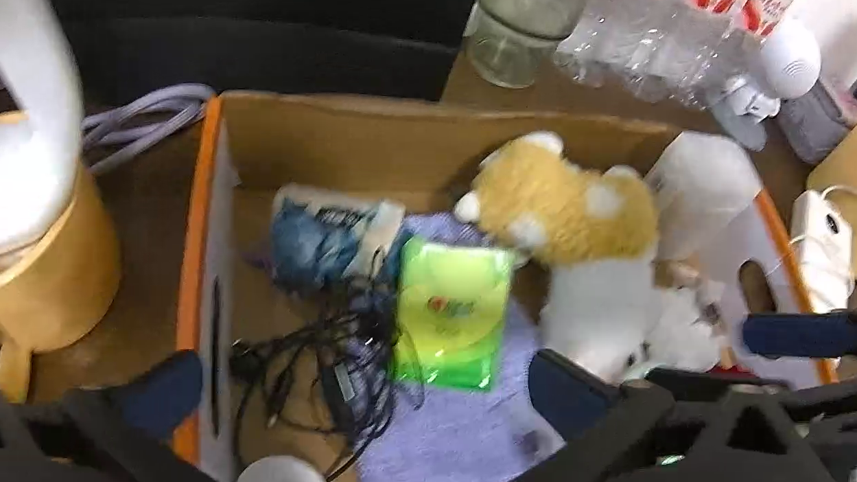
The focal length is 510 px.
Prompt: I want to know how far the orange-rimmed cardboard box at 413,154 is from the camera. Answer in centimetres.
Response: 26.7 centimetres

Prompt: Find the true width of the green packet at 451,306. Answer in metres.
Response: 0.047 metres

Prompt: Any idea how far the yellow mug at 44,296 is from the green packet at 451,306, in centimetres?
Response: 17.7 centimetres

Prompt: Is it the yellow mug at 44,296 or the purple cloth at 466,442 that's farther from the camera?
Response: The purple cloth

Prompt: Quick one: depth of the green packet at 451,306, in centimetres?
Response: 22.2 centimetres

